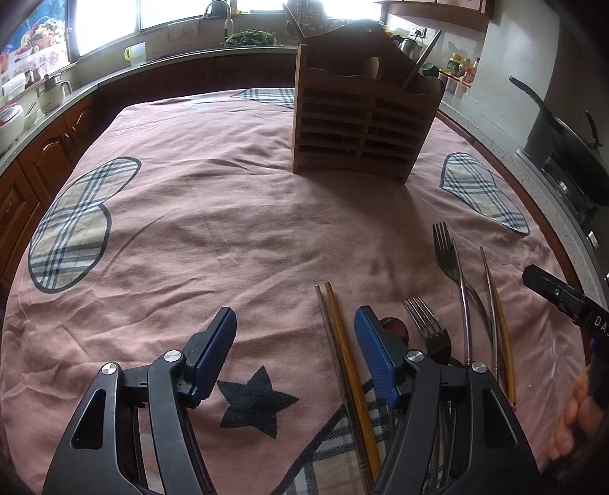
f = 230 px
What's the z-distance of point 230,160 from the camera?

24.5 centimetres

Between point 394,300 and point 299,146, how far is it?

16.9 centimetres

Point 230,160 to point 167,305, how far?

17.4 centimetres

